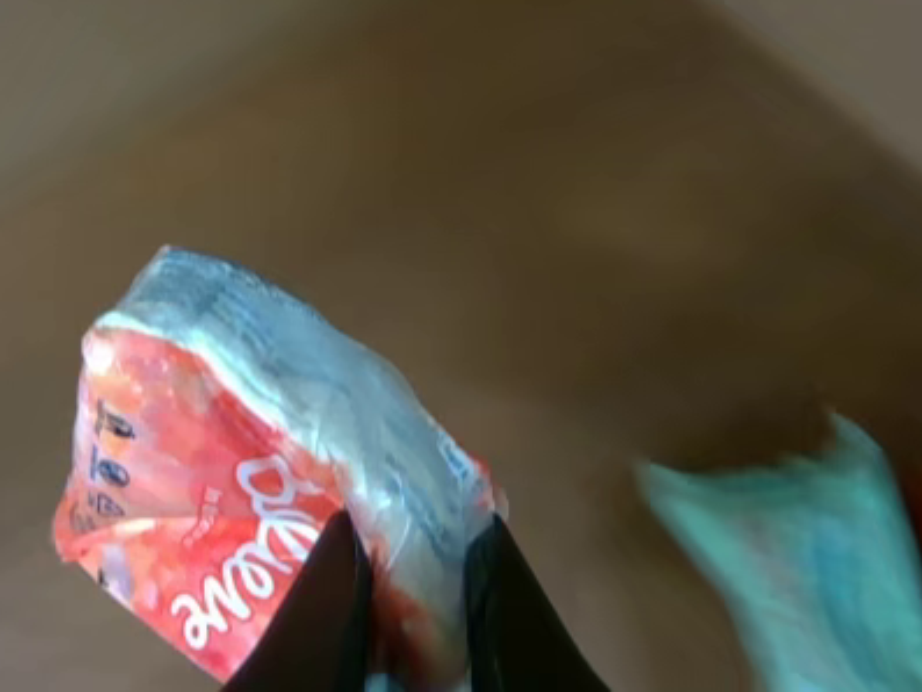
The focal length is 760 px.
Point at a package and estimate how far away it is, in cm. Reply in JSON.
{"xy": [790, 530], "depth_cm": 25.3}
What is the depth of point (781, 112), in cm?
37.7
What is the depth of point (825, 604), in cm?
24.0
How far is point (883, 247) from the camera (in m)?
0.341
